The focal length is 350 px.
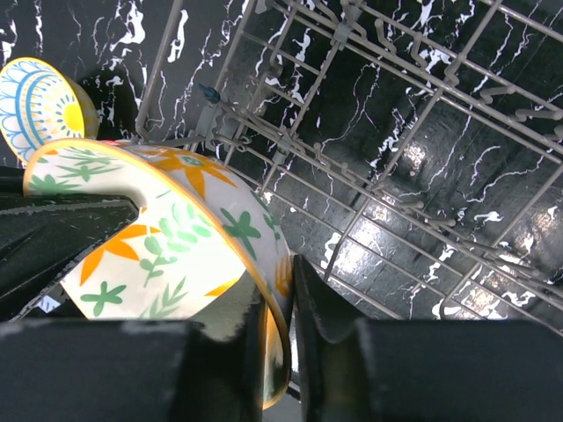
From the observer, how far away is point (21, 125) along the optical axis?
39.5cm

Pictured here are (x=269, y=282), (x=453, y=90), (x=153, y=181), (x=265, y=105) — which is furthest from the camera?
(x=265, y=105)

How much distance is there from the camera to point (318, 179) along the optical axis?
0.355 m

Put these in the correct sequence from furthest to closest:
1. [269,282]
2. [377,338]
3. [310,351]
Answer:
[269,282]
[310,351]
[377,338]

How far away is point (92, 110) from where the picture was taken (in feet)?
1.227

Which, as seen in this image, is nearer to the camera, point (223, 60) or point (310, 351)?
point (310, 351)

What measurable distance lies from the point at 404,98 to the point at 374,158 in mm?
59

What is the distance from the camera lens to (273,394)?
0.117 m

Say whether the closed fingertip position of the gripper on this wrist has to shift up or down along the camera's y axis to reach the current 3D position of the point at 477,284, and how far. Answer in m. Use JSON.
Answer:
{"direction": "down", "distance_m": 0.049}

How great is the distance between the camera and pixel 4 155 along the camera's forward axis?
0.470 metres

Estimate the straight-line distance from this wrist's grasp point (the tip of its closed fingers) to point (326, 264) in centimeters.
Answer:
24.0

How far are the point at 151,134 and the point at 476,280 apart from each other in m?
0.381

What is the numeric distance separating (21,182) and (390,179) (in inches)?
11.35

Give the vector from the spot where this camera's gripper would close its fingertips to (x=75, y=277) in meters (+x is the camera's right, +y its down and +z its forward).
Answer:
(-0.094, 0.009, 0.007)

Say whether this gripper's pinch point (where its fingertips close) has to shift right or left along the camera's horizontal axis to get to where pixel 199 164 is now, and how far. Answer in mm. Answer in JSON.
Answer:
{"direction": "left", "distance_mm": 27}

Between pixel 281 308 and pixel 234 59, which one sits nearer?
pixel 281 308

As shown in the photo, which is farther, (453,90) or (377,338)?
(453,90)

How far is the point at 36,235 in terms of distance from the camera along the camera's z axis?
12.4 centimetres

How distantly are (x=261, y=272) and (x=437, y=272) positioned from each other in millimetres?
302

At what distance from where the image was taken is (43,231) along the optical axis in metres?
0.125

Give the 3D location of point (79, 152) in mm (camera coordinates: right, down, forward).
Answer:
(-68, -21, 114)

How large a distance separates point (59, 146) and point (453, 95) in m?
0.300

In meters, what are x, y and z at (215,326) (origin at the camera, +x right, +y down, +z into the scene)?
(-0.014, 0.023, 0.072)

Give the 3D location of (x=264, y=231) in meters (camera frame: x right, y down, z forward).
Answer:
(-0.007, 0.006, 0.113)

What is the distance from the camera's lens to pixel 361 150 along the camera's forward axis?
33.3 cm

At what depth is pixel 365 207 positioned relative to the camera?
349mm

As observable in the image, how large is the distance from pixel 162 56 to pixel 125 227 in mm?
274
